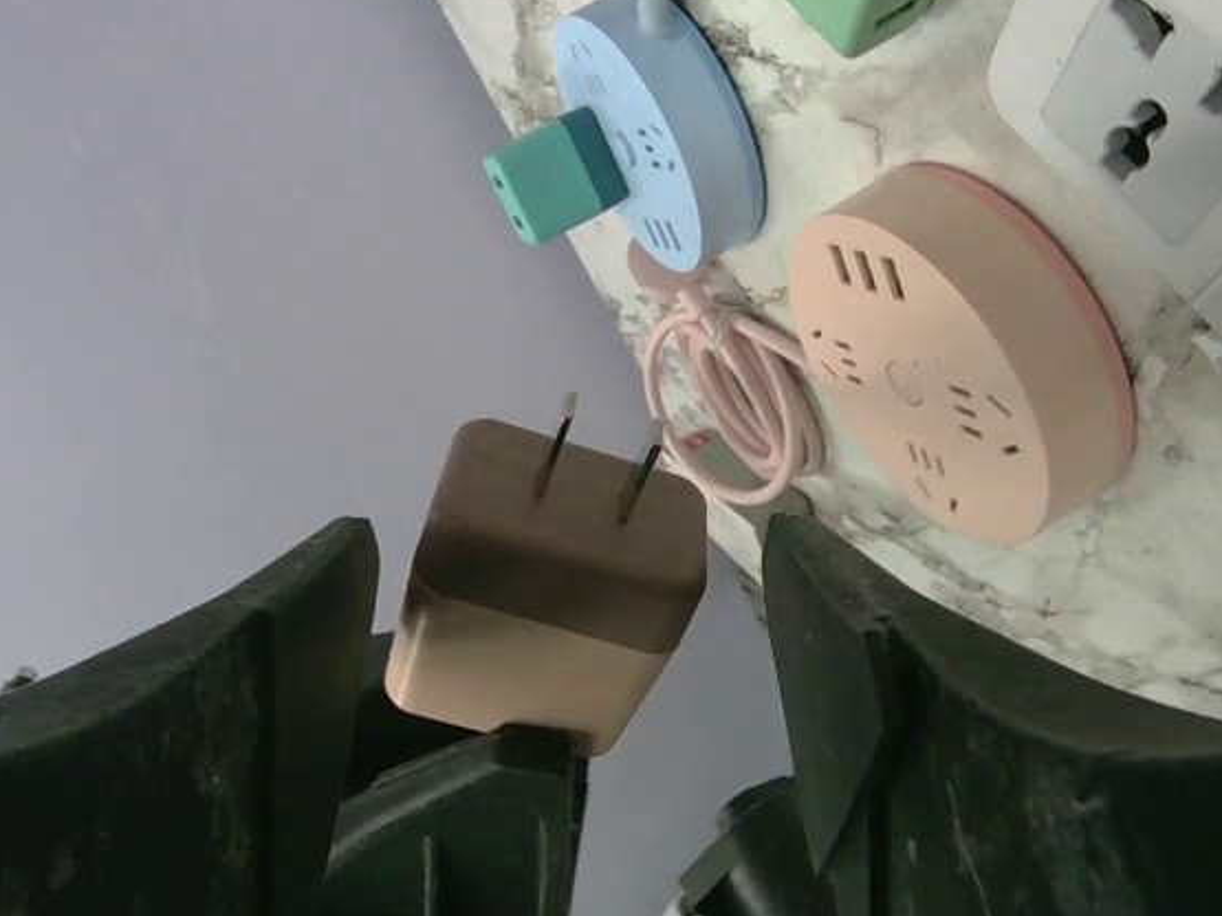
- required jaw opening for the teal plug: 49 millimeters
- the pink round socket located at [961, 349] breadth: 98 millimeters
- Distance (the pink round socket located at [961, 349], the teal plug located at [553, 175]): 200 millimeters
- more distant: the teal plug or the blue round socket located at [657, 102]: The teal plug
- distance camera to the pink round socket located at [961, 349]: 236 millimeters
